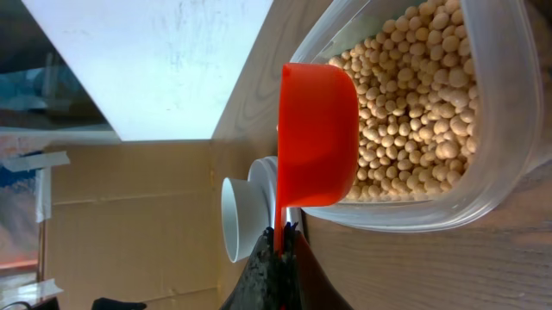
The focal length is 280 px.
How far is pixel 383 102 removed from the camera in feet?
0.522

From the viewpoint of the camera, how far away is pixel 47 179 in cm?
101.8

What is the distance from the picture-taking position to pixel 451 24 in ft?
0.405

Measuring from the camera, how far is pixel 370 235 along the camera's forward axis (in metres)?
0.242

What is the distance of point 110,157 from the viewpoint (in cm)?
109.6

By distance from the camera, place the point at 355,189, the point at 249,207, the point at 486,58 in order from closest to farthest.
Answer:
the point at 486,58 → the point at 355,189 → the point at 249,207

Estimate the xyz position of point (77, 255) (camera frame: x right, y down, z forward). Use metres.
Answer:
(-0.702, 0.365, 0.990)

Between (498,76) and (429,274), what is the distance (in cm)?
15.5

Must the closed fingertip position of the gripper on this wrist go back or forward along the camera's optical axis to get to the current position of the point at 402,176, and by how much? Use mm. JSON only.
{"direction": "forward", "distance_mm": 53}

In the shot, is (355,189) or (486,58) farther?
(355,189)

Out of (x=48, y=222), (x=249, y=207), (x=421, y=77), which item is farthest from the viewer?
(x=48, y=222)

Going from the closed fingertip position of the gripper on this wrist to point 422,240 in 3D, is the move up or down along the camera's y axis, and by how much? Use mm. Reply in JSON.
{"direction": "down", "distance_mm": 25}

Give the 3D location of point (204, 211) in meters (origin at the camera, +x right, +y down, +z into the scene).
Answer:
(-0.284, 0.240, 1.159)

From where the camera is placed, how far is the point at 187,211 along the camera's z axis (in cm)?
113.9

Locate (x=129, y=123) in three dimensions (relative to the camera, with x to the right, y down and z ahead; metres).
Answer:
(-0.485, -0.102, 0.942)

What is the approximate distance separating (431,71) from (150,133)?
1.095m

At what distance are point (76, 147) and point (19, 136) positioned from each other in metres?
0.189

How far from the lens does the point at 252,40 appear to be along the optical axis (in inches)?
21.31

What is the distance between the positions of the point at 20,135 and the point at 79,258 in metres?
0.506

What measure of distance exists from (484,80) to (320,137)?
5.0 cm

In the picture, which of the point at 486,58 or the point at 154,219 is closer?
the point at 486,58

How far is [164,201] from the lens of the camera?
1.119 meters

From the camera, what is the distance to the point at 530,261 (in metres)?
0.133

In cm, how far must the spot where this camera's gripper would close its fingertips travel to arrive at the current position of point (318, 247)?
25.3

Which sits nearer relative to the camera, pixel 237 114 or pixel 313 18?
pixel 313 18

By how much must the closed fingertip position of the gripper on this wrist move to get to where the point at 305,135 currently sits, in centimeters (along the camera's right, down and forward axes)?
(1.1, -4.1, 0.1)

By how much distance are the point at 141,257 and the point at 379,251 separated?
3.455ft
